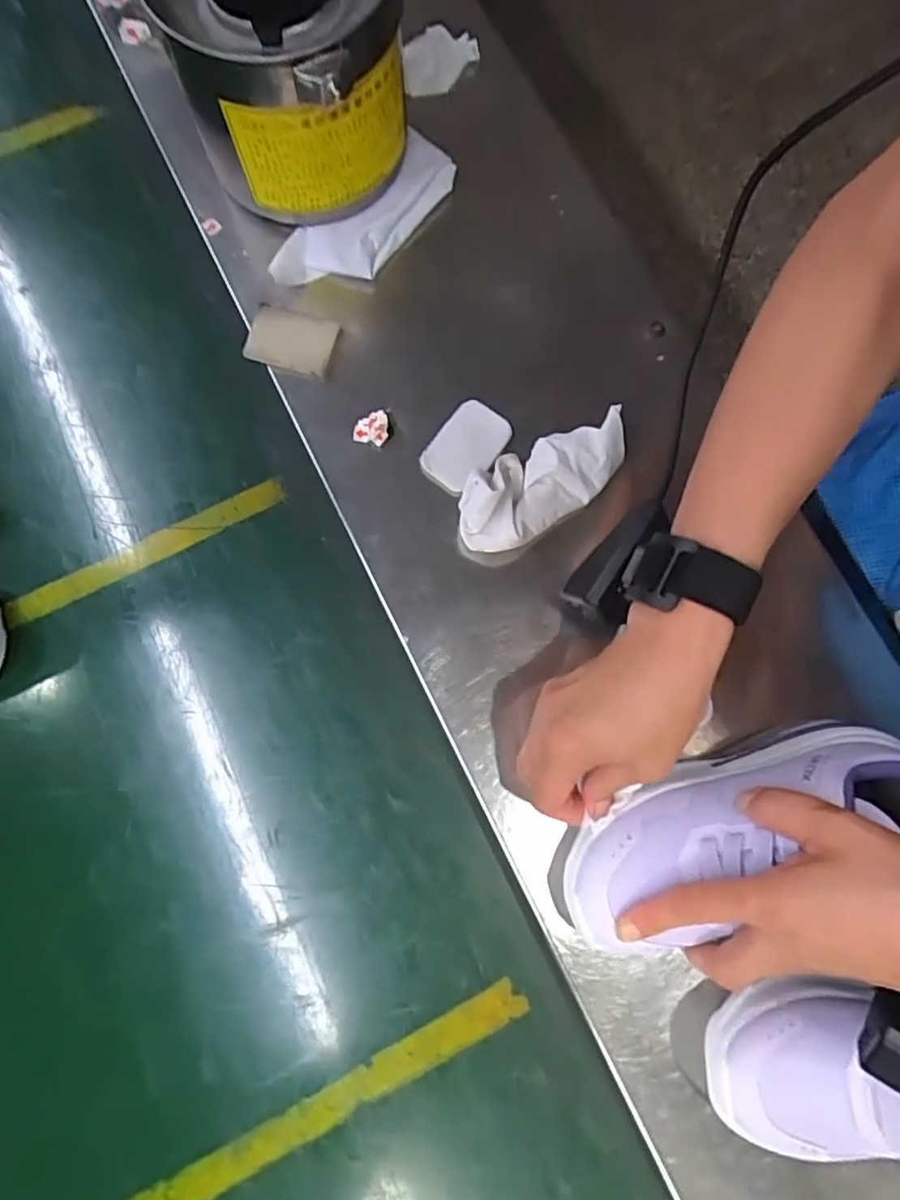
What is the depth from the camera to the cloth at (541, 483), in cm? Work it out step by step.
Edges: (459, 524), (625, 450)
Physical span across the view ≈ 11.2 cm
Span in the image = √((625 − 459)² + (524 − 450)²) = 182 px
Focal length ≈ 620 px
Depth = focal length × physical span / span in the image = 620 × 11.2 / 182 = 38.2 cm
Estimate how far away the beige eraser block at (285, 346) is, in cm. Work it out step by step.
Edges: (248, 331), (333, 352)
Physical span across the view ≈ 5.8 cm
Span in the image = √((333 − 248)² + (352 − 331)²) = 88 px
Depth = focal length × physical span / span in the image = 620 × 5.8 / 88 = 40.9 cm
